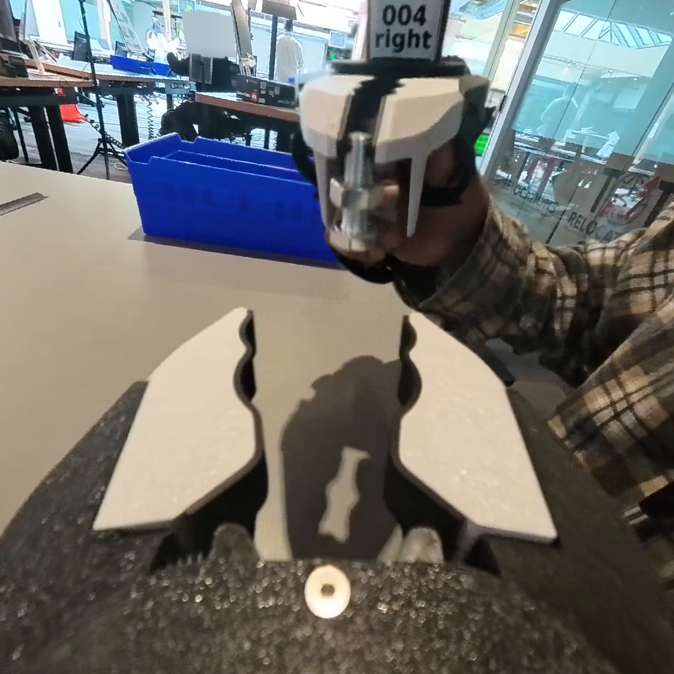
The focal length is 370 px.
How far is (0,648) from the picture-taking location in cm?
4.6

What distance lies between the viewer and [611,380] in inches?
10.78

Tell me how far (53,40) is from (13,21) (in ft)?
10.237

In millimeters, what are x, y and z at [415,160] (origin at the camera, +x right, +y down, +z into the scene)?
(30, -67, 140)

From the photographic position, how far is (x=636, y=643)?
1.93 inches

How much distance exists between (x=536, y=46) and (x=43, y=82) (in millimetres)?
3831

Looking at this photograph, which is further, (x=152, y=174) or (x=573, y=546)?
(x=152, y=174)

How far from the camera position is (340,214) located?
5.24 inches

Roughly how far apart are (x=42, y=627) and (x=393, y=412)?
0.260 meters

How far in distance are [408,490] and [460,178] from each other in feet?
0.526

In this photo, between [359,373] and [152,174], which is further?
[152,174]

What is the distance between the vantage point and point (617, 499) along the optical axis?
0.793 feet

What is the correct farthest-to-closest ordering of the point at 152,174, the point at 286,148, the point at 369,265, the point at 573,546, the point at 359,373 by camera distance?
1. the point at 286,148
2. the point at 152,174
3. the point at 359,373
4. the point at 369,265
5. the point at 573,546

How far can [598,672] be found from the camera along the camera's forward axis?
0.043m

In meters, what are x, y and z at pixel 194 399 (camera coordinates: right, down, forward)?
(-0.034, 0.015, 0.085)

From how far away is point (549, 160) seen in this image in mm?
3488

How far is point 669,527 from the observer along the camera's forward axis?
205 millimetres

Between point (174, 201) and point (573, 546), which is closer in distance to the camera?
point (573, 546)

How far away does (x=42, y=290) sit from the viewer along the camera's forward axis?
13.58 inches

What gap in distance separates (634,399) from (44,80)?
300.4 centimetres

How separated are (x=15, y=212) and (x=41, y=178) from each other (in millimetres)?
183

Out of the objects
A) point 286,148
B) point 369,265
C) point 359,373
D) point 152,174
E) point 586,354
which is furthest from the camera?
point 286,148

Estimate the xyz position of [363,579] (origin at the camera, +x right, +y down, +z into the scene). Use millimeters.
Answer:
(4, 34, 50)
